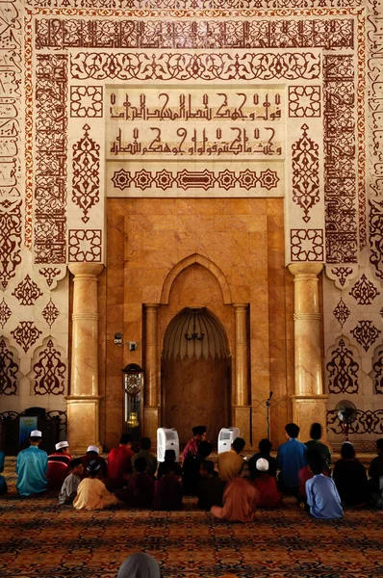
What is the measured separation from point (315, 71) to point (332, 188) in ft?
6.11

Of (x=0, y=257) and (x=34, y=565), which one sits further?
(x=0, y=257)

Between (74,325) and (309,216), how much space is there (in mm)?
3989

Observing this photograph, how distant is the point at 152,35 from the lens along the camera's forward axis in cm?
1204

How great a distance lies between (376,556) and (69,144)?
8.60 meters

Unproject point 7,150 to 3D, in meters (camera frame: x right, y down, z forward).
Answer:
(-2.90, -2.17, 11.91)

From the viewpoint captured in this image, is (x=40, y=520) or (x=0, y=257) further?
(x=0, y=257)

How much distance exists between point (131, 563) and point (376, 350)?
31.2 ft

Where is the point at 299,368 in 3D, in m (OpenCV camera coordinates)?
(1.63, 1.20, 11.42)

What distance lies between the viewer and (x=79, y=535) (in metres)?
5.61

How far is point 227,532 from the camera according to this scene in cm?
573

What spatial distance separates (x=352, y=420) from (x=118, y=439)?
11.5ft

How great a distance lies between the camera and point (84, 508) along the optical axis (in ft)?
22.0

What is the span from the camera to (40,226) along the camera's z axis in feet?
38.5

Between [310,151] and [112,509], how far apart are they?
7.08 meters

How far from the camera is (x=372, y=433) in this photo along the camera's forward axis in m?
11.5

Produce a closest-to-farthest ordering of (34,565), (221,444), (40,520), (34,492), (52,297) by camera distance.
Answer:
(34,565), (40,520), (34,492), (221,444), (52,297)

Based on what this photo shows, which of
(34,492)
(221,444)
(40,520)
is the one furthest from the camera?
(221,444)

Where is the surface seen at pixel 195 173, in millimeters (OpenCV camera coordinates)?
(69, -1829, 12047)

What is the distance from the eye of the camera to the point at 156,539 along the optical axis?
17.8 ft

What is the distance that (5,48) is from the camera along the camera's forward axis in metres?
12.0

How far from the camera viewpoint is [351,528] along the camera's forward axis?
19.0 feet

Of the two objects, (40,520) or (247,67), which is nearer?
(40,520)
